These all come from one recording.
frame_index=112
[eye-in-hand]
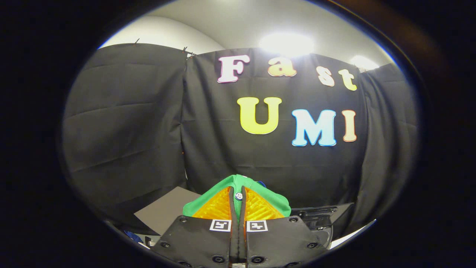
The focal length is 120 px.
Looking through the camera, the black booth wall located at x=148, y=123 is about 64.2 centimetres away.
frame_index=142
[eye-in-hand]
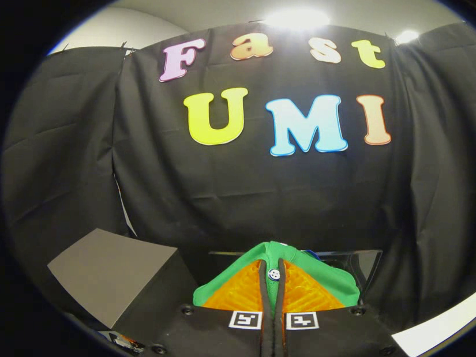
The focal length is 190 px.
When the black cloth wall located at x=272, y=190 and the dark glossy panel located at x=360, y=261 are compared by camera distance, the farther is the black cloth wall.
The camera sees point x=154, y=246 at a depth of 41.2 centimetres.
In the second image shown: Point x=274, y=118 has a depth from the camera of 81.3 centimetres.
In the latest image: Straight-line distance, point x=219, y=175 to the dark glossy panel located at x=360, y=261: 72.9 centimetres.
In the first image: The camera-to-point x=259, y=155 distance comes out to 88.6 centimetres.
